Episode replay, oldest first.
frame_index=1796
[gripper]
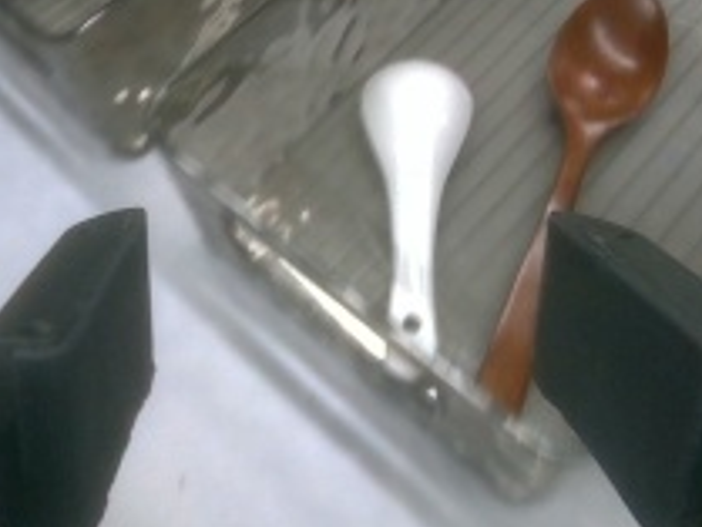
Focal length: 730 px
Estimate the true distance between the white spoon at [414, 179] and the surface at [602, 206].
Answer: 6.8 centimetres
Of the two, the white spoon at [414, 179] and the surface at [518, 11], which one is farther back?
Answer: the surface at [518, 11]
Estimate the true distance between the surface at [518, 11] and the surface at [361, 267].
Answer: 13.6 centimetres
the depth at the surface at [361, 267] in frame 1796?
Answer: 26.9 centimetres
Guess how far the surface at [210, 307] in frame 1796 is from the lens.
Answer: 26.7 centimetres
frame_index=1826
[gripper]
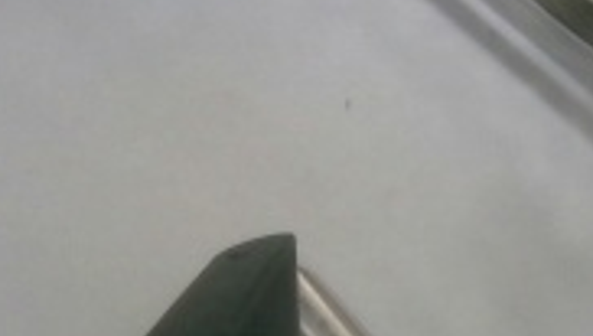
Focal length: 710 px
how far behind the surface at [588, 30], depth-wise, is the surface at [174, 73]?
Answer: 4.3 centimetres
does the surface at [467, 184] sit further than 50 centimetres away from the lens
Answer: no
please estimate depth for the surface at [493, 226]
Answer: 19.3 centimetres
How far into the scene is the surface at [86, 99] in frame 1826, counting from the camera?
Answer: 25.1 centimetres
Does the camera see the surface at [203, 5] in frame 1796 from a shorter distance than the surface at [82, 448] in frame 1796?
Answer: no
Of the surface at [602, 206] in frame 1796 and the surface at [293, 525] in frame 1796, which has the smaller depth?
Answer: the surface at [293, 525] in frame 1796
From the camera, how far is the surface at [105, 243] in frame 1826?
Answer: 22.4 centimetres
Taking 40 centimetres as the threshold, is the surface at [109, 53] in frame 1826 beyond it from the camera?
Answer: no
